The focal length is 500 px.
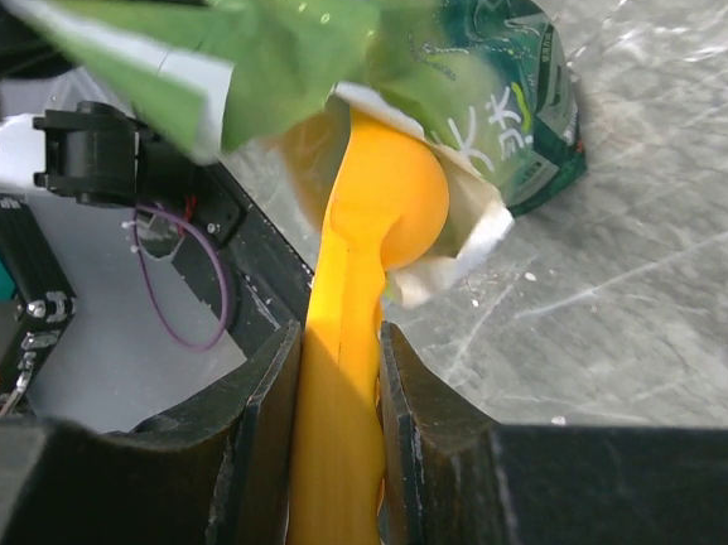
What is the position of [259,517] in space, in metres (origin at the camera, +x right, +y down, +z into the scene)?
(-0.017, 0.040, 0.080)

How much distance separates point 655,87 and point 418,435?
34.6 cm

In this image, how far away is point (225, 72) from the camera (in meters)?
0.15

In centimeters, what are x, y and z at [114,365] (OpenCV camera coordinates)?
(-31.5, 11.7, 61.8)

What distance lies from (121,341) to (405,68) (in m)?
0.54

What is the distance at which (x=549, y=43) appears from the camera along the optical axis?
10.81 inches

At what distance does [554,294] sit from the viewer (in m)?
0.36

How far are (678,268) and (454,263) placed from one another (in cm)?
20.3

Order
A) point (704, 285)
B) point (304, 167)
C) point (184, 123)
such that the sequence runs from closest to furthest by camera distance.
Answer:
1. point (184, 123)
2. point (304, 167)
3. point (704, 285)

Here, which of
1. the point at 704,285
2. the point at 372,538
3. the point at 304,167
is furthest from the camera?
the point at 704,285

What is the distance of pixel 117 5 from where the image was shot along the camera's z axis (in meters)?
0.16

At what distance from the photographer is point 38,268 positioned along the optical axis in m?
0.64

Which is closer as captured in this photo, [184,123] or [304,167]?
[184,123]

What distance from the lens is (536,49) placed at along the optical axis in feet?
0.86

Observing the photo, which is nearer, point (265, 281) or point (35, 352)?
point (265, 281)

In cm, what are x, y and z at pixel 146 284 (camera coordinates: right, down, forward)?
(-25.6, 1.4, 58.0)

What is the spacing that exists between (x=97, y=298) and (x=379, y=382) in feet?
2.01

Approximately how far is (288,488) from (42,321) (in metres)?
0.64

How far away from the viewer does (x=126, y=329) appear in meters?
0.60

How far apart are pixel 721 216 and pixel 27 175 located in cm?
50.8

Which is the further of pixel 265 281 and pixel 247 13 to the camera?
pixel 265 281

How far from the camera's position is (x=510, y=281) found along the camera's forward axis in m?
0.37

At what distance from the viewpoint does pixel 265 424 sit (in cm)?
8.4
